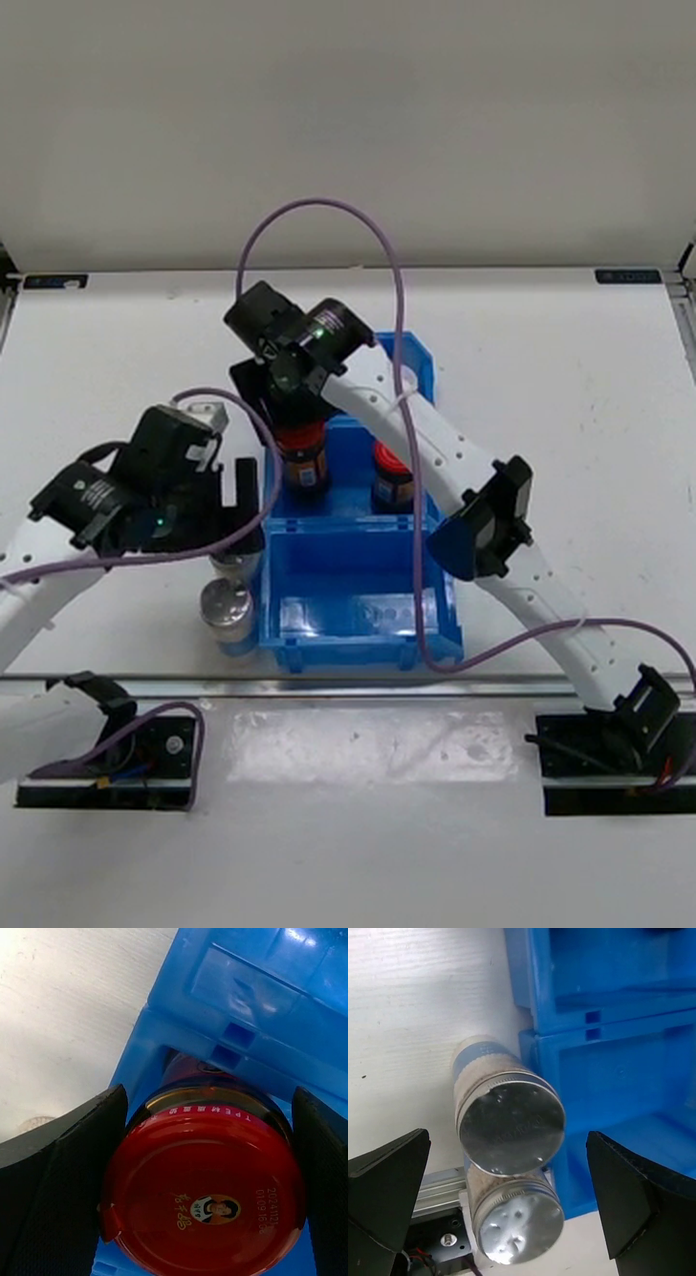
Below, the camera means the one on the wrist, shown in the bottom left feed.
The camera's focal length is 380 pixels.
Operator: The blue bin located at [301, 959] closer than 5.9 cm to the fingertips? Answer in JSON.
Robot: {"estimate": false}
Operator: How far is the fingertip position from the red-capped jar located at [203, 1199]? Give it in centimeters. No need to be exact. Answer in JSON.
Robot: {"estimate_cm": 5}
